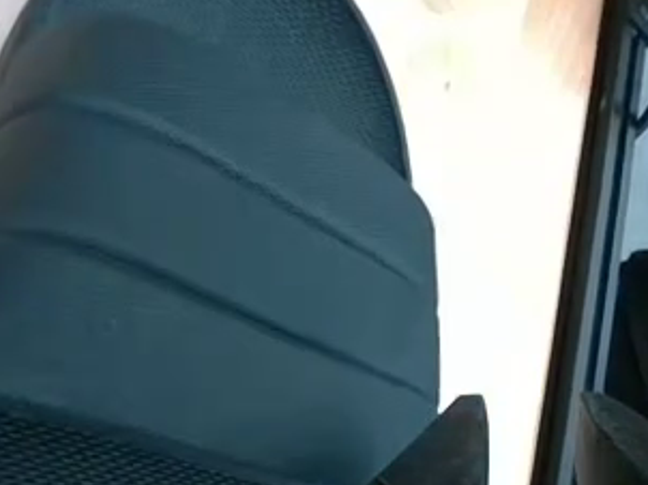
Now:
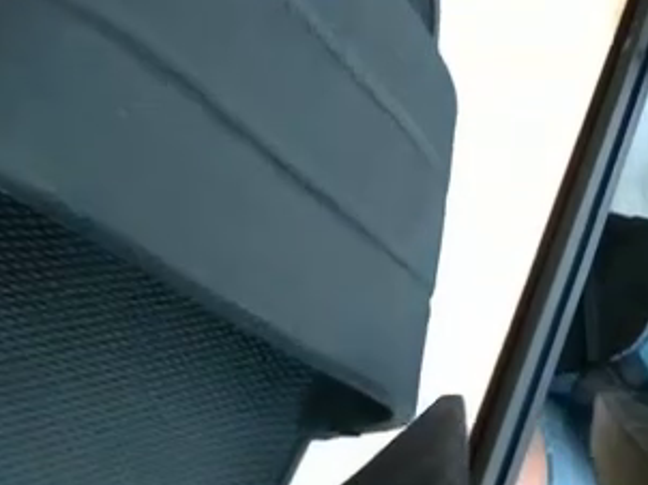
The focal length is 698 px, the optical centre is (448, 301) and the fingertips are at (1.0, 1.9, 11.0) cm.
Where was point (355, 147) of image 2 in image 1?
[338, 292]
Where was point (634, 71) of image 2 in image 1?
[615, 126]
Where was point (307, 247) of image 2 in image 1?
[307, 394]
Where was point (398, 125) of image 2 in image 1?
[377, 261]
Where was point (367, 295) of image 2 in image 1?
[372, 420]
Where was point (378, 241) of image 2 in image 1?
[375, 369]
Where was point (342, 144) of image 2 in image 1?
[326, 294]
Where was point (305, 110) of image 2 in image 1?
[286, 274]
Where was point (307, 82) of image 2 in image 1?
[284, 249]
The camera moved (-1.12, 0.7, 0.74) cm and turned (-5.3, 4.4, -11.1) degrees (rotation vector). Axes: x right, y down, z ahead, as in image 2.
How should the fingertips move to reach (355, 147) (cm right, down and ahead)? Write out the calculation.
Match in image 1: (338, 292)
Lens distortion: small
Corrected for the turn = (338, 292) rotated by (5.3, -4.4, 11.1) degrees = (292, 200)
Parallax in x = 292 − 355 = -63 px
Pixels from centre = 292 − 448 = -156 px
Depth = (focal length × move right − pixels from centre × move ahead) / parallax = (698 × (-1.12) − (-156) × 0.74) / (-63) = (-781.76 − (-115.44)) / (-63) = -666.32 / (-63) = 10.6 cm
Right of the camera = (x − centre x) × depth / focal length = (355 − 448) × 10.6 / 698 = -1.4 cm
Down from the camera = (y − centre y) × depth / focal length = (147 − 301) × 10.6 / 698 = -2.3 cm
From the fingertips = (right, down, depth) − fingertips = (-1.4, -2.3, 10.6) − (1.0, 1.9, 11.0) = (-2.4, -4.2, -0.4) cm
Between the fingers? no
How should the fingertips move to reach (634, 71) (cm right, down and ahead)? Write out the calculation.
Match in image 1: (615, 126)
Lens distortion: small
Corrected for the turn = (615, 126) rotated by (5.3, -4.4, 11.1) degrees = (600, 91)
Parallax in x = 600 − 634 = -34 px
Pixels from centre = 600 − 448 = 152 px
Depth = (focal length × move right − pixels from centre × move ahead) / parallax = (698 × (-1.12) − 152 × 0.74) / (-34) = (-781.76 − 112.48) / (-34) = -894.24 / (-34) = 26.3 cm
Right of the camera = (x − centre x) × depth / focal length = (634 − 448) × 26.3 / 698 = 7.0 cm
Down from the camera = (y − centre y) × depth / focal length = (71 − 301) × 26.3 / 698 = -8.7 cm
From the fingertips = (right, down, depth) − fingertips = (7.0, -8.7, 26.3) − (1.0, 1.9, 11.0) = (6.0, -10.6, 15.3) cm
Between the fingers? no
